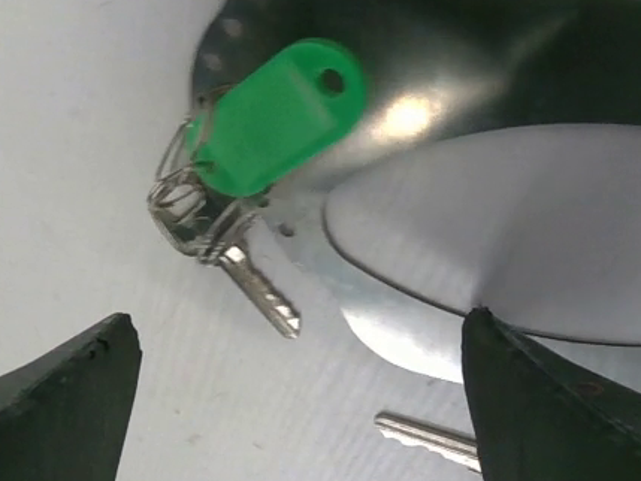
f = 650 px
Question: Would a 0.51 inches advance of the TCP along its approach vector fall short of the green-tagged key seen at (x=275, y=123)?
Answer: Yes

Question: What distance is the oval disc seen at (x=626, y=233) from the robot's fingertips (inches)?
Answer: 2.9 inches

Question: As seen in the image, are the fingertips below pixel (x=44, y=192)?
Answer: Yes

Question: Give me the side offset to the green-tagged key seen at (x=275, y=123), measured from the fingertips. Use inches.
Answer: 0.2 inches left

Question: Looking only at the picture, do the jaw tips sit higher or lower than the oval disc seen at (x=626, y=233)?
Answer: Lower

